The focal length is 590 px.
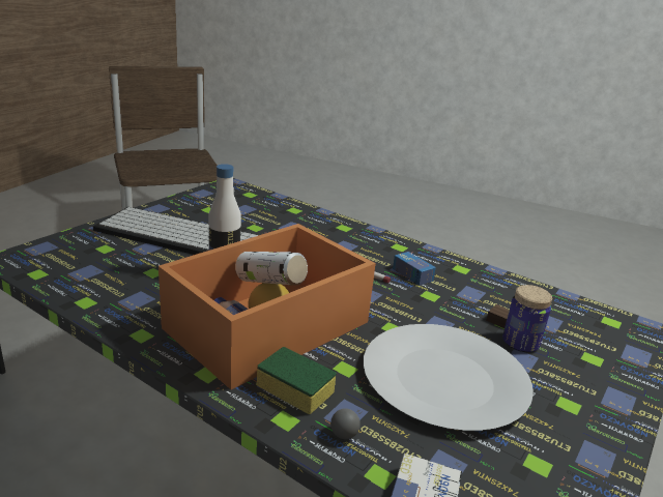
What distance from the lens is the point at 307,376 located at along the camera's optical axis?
0.843m

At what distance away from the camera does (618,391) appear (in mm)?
939

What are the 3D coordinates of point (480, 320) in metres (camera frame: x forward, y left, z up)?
(1.095, -0.275, -0.134)

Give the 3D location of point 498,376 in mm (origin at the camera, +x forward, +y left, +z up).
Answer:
(934, -264, -202)

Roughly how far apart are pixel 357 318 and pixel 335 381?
0.185 meters

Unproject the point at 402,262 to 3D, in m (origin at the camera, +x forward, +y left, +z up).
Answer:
(1.220, -0.147, -0.029)

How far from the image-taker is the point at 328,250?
106.4cm

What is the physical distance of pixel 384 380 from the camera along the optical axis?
2.928 ft

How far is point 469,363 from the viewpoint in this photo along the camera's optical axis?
3.160ft

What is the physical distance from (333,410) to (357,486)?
136 mm

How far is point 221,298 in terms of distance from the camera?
100.4 centimetres

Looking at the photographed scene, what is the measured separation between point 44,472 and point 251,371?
3.575 feet

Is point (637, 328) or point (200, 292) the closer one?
point (200, 292)

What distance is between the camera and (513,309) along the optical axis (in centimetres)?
99.9

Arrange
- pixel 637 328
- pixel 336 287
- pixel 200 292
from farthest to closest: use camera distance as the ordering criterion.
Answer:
pixel 637 328 → pixel 336 287 → pixel 200 292

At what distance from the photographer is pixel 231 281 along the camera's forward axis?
3.416ft

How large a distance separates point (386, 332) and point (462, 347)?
12.9 cm

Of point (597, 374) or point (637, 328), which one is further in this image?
point (637, 328)

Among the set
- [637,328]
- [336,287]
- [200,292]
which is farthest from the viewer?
[637,328]

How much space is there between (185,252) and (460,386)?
0.637 m

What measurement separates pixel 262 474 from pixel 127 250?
81.9 centimetres

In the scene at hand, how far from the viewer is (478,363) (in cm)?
96.5
